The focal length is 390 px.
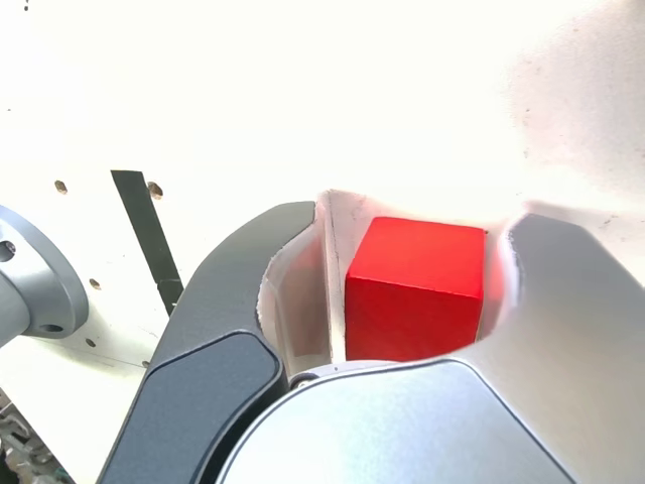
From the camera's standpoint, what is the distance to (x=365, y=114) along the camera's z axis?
13.3 cm

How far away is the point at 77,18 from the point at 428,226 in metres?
0.157

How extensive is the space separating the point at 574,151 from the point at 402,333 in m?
0.075

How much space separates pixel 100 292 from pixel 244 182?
148 mm

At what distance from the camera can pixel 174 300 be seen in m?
0.225

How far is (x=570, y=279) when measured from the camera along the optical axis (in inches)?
2.96

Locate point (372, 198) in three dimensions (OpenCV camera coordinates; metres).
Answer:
(0.020, -0.017, 0.148)

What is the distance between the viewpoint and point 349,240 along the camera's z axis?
0.530 ft

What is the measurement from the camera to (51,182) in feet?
0.681

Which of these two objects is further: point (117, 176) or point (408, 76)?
point (117, 176)

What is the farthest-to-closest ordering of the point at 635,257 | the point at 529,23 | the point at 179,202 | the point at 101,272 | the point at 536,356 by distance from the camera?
the point at 101,272 > the point at 179,202 > the point at 635,257 > the point at 529,23 > the point at 536,356

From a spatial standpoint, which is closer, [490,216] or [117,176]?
[490,216]

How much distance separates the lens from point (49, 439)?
1.469 ft

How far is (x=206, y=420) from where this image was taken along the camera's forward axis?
0.060 meters

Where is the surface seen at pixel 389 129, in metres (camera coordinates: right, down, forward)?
(0.024, -0.038, 0.133)

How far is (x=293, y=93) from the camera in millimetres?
138

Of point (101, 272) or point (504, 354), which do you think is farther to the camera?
point (101, 272)

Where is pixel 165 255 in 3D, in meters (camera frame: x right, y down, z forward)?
(-0.081, 0.007, 0.207)

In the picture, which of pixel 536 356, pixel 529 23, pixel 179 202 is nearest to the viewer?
pixel 536 356

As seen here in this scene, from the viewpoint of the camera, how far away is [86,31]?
0.503 ft

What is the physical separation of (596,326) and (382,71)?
9.4 centimetres

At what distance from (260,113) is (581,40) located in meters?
0.101

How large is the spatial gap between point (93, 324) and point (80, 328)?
18mm
